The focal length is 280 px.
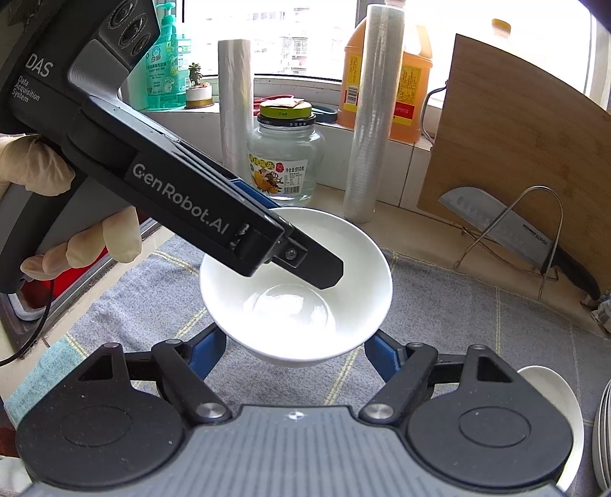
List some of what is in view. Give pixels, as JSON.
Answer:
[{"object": "bowl", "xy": [290, 310]}]

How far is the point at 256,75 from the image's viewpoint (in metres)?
0.515

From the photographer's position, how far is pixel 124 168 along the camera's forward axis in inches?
2.56

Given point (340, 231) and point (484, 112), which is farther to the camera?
point (484, 112)

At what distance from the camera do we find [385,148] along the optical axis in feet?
1.068

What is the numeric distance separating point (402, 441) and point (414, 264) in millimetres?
303

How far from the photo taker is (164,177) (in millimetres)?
67

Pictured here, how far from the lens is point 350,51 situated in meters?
0.328

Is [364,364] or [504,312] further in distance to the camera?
[504,312]

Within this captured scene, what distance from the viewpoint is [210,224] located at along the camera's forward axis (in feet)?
0.244

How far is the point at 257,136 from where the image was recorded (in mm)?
358

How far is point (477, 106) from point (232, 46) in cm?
33.3

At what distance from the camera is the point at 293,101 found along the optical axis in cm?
34.1

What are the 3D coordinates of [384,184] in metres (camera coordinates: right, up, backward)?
(0.141, 0.124, -0.422)

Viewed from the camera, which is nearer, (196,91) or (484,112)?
(484,112)

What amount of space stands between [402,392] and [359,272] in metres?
0.099

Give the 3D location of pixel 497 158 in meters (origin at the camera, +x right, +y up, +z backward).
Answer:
(0.243, 0.126, -0.262)

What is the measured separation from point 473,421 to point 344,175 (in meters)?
0.438
